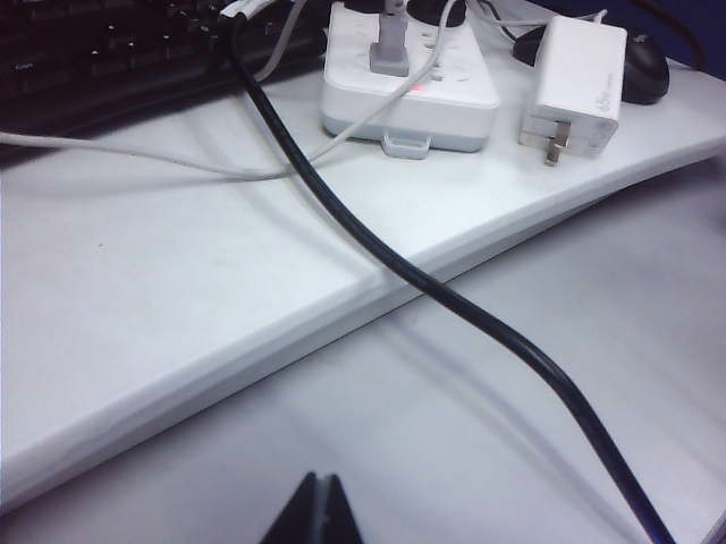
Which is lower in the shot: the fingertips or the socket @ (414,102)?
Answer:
the fingertips
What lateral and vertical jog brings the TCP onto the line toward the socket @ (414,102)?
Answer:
2.8 centimeters to the right / 3.0 centimeters up
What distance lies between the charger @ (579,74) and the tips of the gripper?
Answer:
25.5 centimeters
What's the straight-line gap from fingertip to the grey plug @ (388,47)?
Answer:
22.4 centimeters
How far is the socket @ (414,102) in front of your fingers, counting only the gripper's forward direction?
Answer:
19.9 centimeters
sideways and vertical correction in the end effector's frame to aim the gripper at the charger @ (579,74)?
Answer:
11.5 centimeters to the right / 3.9 centimeters up
